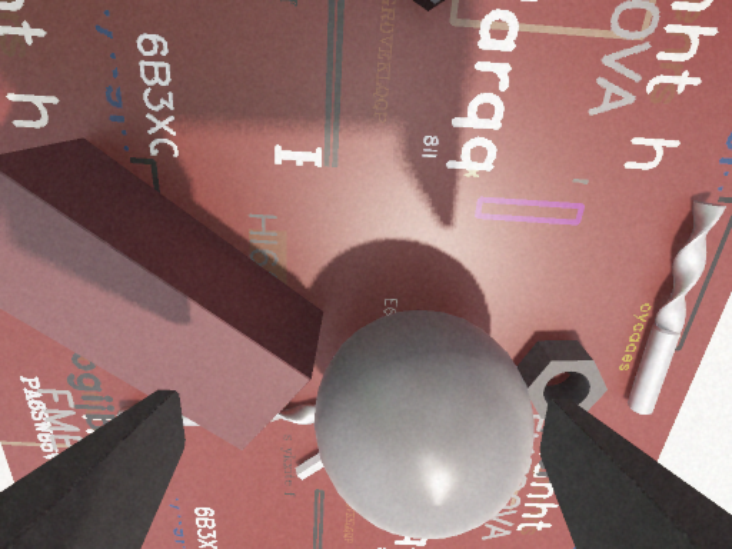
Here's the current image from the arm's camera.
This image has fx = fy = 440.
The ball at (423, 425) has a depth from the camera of 0.108 meters.
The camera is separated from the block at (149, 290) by 0.114 meters.
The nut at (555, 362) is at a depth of 0.155 meters.
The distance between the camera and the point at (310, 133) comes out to 0.138 meters.
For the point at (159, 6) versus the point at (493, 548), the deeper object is the point at (493, 548).
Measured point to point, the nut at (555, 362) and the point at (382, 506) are 0.081 meters apart.
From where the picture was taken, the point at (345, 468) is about 0.116 meters away.
